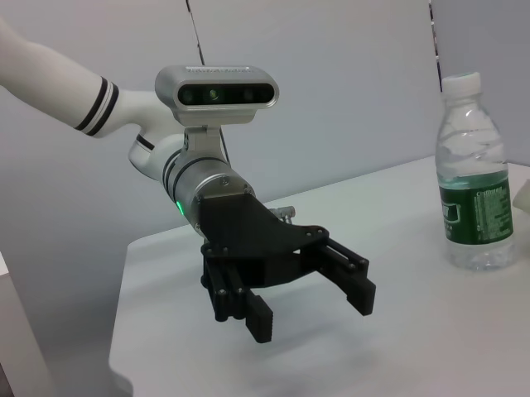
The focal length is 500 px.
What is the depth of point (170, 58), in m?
0.806
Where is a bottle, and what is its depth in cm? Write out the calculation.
Location: (472, 167)
Opposite edges: (459, 76), (486, 269)
Span in the image = √((486 − 459)² + (269 − 76)²) = 195 px
True span ≈ 17.8 cm
Distance from the camera = focal length × true span ÷ span in the image = 500 × 17.8 ÷ 195 = 45.6 cm
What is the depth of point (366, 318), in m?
0.439
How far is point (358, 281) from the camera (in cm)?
34.2
